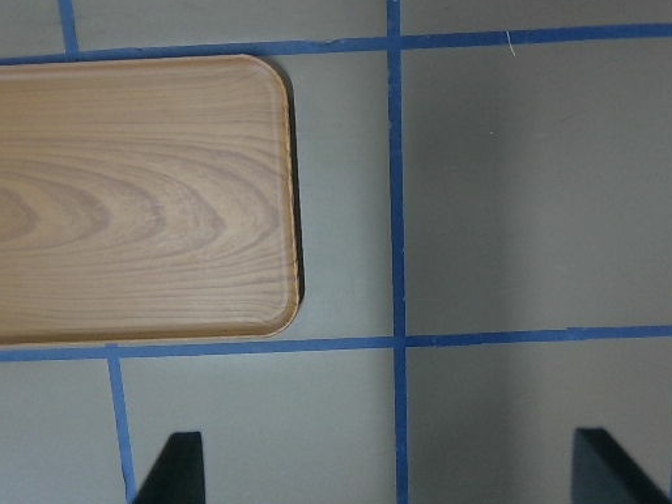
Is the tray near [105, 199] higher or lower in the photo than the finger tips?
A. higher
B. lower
A
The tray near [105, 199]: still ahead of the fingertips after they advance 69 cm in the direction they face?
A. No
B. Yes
A
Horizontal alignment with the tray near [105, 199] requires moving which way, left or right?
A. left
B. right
A
